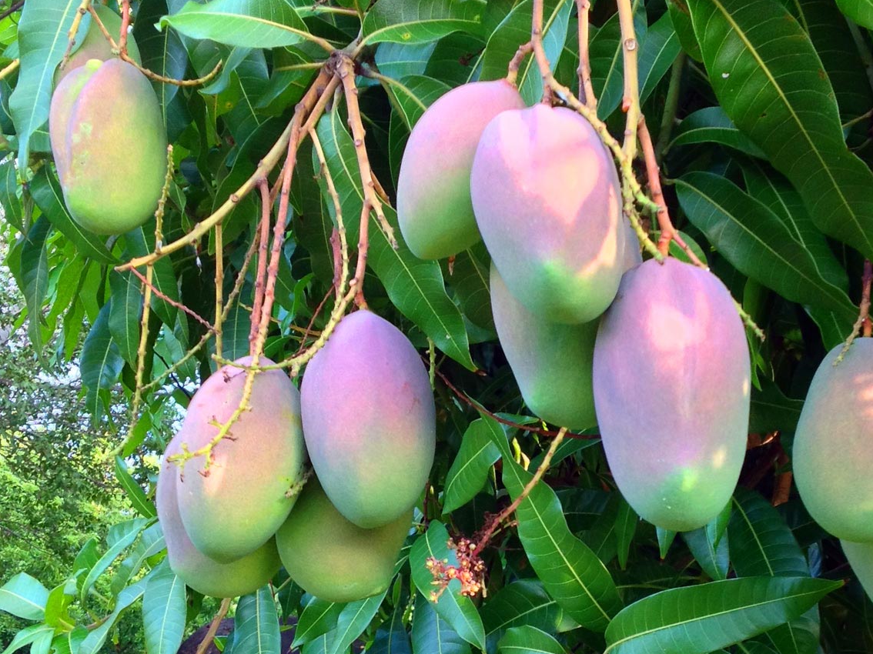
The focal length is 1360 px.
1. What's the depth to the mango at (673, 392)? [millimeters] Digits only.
601
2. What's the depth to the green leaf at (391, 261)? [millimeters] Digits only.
820
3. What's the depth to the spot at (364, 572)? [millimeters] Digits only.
754
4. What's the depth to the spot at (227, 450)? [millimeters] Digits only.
713
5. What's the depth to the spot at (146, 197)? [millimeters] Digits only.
823
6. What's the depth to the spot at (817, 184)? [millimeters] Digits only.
775
